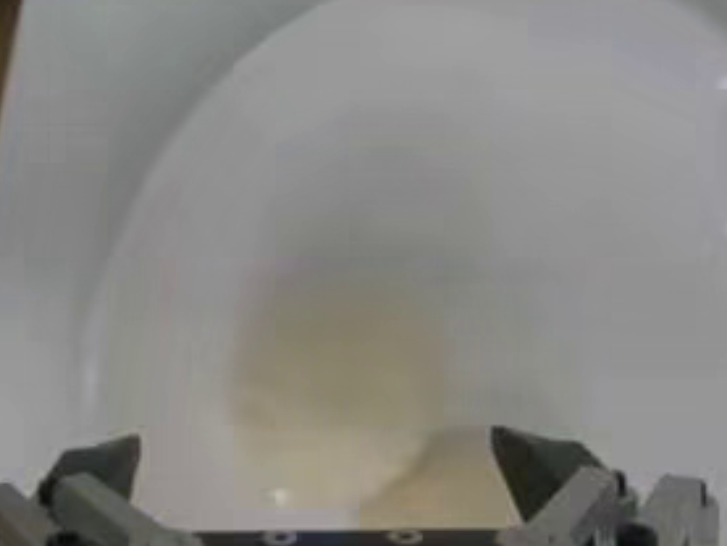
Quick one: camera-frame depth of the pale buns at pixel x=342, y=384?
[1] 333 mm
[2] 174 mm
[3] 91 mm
[1] 333 mm
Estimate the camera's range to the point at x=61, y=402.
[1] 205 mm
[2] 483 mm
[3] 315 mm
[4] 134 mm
[3] 315 mm
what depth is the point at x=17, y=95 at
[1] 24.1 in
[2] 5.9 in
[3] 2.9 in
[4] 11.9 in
[4] 11.9 in
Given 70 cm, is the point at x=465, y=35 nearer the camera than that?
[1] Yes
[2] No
[1] Yes
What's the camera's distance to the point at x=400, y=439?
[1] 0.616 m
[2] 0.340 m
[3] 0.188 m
[2] 0.340 m
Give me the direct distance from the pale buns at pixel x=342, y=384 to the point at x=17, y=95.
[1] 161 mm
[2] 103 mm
[1] 161 mm
